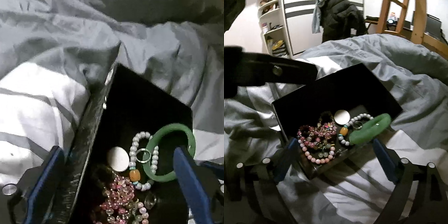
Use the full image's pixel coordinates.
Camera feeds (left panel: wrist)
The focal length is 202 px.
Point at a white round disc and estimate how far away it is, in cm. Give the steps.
Pixel: (118, 158)
Edges: (118, 146), (118, 171)
Size in the image = 171 - 146 = 25 px
Actual size ≈ 3.0 cm
Distance from the camera = focal length × actual size / size in the image = 202 × 3.0 / 25 = 24.2 cm
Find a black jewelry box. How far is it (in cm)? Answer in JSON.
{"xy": [141, 105], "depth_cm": 25.3}
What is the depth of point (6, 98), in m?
0.158
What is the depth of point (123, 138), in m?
0.253
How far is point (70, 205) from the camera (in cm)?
12.6
